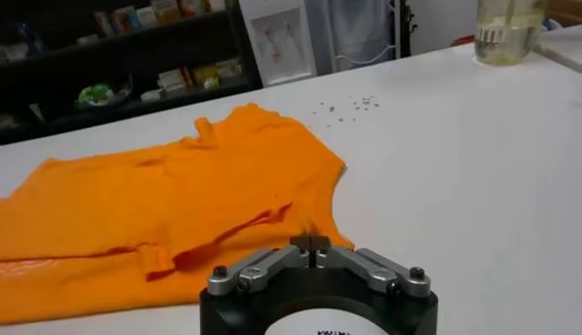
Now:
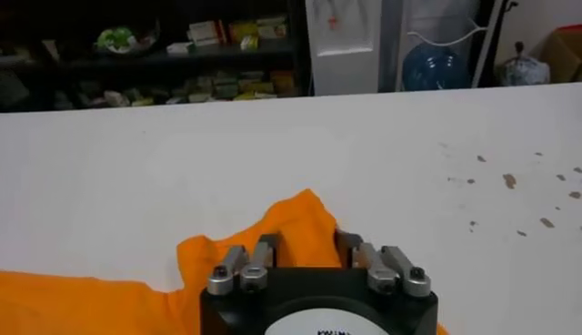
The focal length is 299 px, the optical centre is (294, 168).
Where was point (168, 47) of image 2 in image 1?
[142, 95]
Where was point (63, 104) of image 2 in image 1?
hidden
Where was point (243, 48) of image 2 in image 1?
[206, 87]
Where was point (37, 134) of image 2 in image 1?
[63, 141]
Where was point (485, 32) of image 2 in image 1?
[394, 49]
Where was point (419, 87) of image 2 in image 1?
hidden
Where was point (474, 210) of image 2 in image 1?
[311, 120]
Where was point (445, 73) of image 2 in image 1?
hidden
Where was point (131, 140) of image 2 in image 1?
[128, 131]
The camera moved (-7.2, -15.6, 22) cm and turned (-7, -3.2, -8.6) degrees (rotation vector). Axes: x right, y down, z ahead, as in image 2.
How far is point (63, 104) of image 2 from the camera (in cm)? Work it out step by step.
In image 1: hidden, so can't triangulate
Estimated depth: about 201.0 cm
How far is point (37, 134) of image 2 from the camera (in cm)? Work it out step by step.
In image 1: (63, 141)
Lens distortion: small
Corrected for the turn = (63, 141) rotated by (7, 3.2, 8.6) degrees = (92, 73)
Shift in y = 73 - 134 = -61 px
Pixels from centre = 73 - 168 = -95 px
Depth = (focal length * move down - pixels from centre * move ahead) / shift = (299 * (-15.6) - (-95) * 22) / (-61) = (-4664.4 - (-2090)) / (-61) = -2574.4 / (-61) = 42.2 cm
